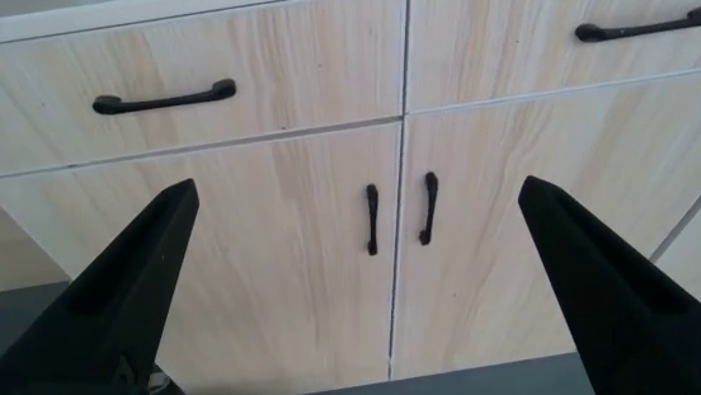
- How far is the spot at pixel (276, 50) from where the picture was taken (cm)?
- 38.3 cm.
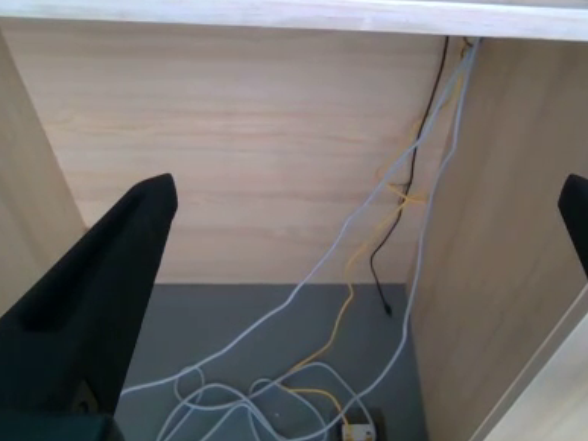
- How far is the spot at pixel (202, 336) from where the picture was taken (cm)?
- 113.6 cm.
